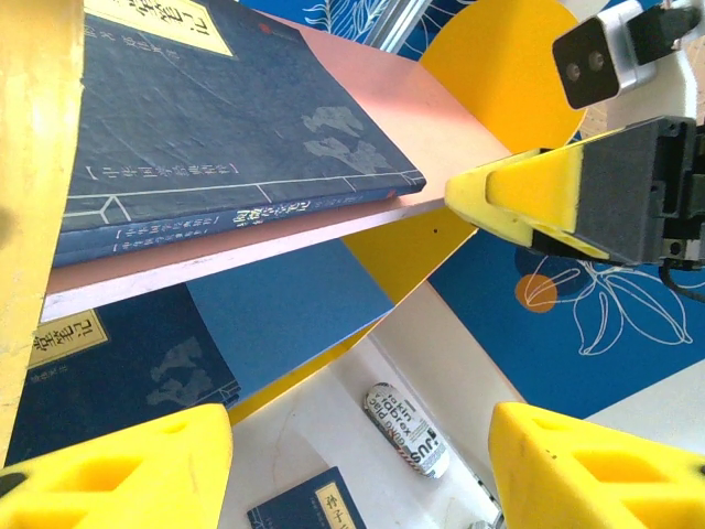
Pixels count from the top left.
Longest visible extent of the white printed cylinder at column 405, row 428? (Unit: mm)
Approximately 161 millimeters
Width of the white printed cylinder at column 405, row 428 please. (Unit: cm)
Approximately 7.1 centimeters
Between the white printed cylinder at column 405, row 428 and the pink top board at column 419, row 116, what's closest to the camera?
The pink top board
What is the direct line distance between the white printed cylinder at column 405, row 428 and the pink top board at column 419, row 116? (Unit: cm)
Approximately 46.2 centimeters
